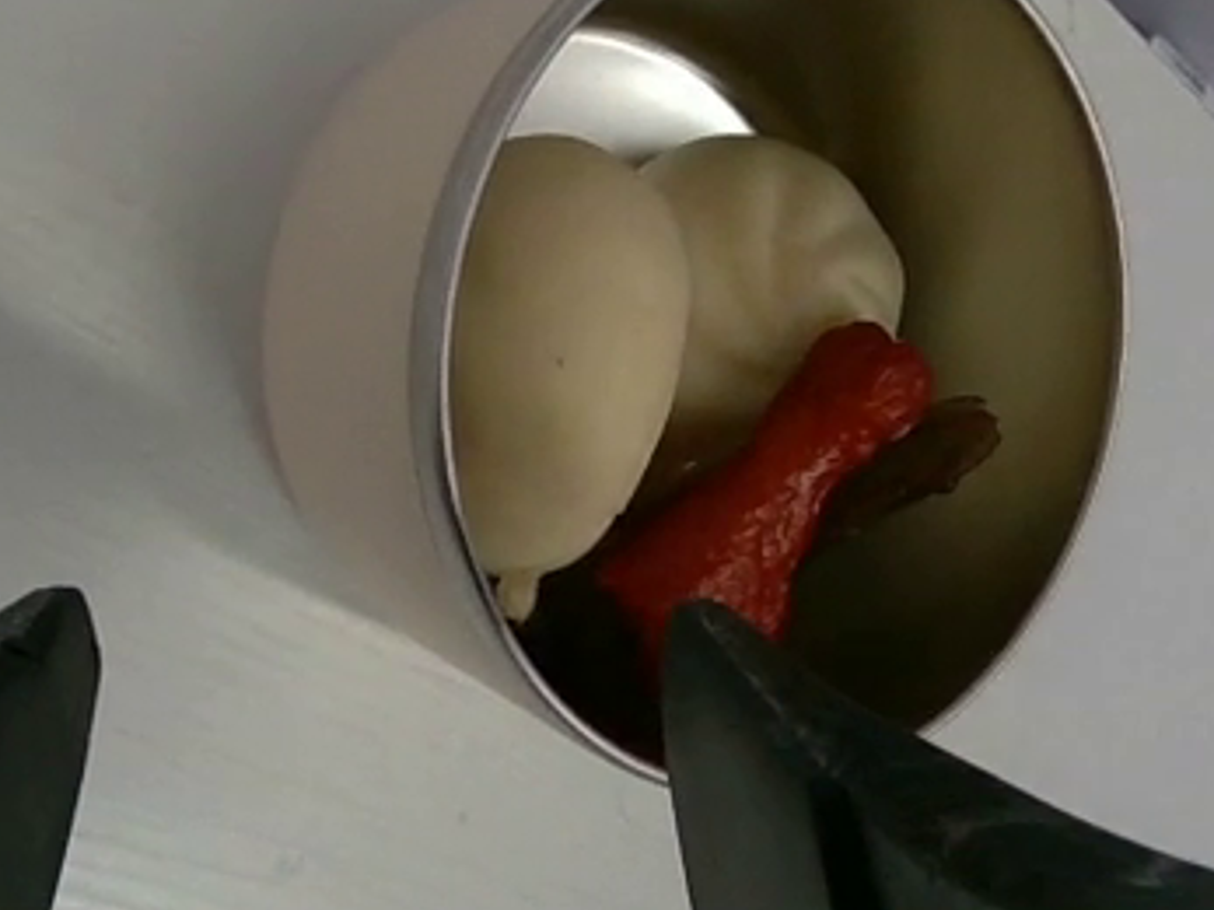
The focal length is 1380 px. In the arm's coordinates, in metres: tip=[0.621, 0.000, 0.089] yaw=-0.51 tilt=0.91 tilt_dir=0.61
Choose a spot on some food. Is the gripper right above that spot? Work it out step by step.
Food: at (575, 264)
Spot straight below the gripper: (176, 545)
Error right in the image ~ 0.032 m
Error up in the image ~ 0.040 m
Image right, in the arm's axes = (cos(yaw), sin(yaw)) = (cos(-0.51), sin(-0.51)) = (0.873, -0.488)
Image up, in the arm's axes = (-sin(yaw), cos(yaw)) = (0.488, 0.873)
Move = error right * image right + error up * image up = 0.032 * (0.873, -0.488) + 0.040 * (0.488, 0.873) = (0.047, 0.019) m
Goal = tip + move = (0.621, 0.000) + (0.047, 0.019) = (0.668, 0.019) m
Length of the move = sqrt(0.047**2 + 0.019**2) = 0.051 m
Lined up (within 0.02 m)? 0.051 >= 0.02, so no
